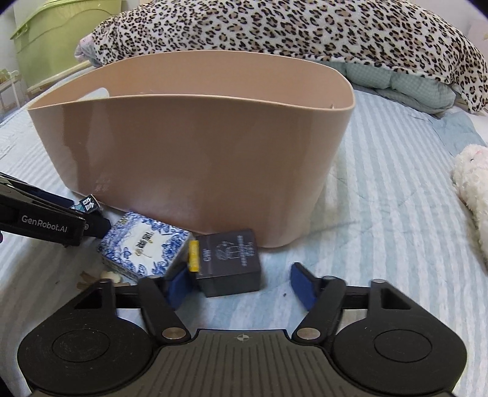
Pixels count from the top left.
The z-distance from the camera to the dark box @ <229, 262> is 5 inches.
